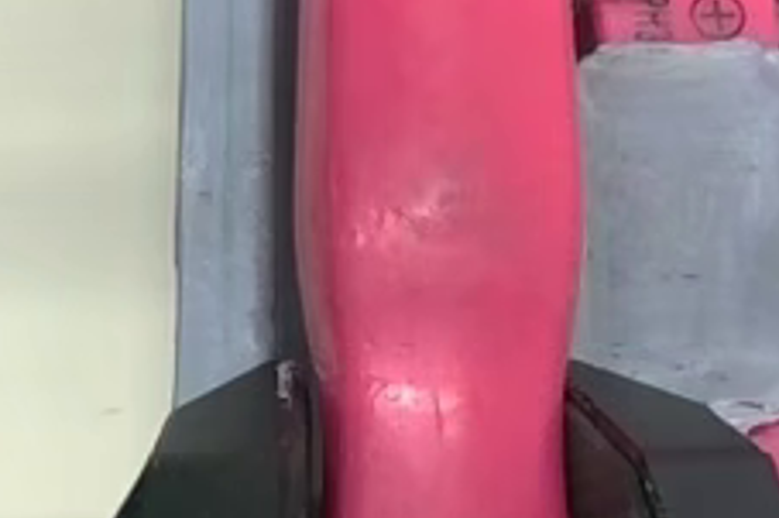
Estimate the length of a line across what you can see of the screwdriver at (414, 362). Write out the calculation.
Real span ≈ 1.7 cm
Opposite edges: (313, 365), (563, 358)
Apparent span = √((563 − 313)² + (365 − 358)²) = 250 px
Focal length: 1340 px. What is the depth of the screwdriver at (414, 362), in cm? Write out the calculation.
Distance = focal length × real span / apparent span = 1340 × 1.7 / 250 = 9.1 cm
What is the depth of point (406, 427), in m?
0.085
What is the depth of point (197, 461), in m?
0.079
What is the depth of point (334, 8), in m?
0.099
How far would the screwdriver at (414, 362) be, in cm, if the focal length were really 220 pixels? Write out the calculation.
Distance = focal length × real span / apparent span = 220 × 1.7 / 250 = 1.5 cm
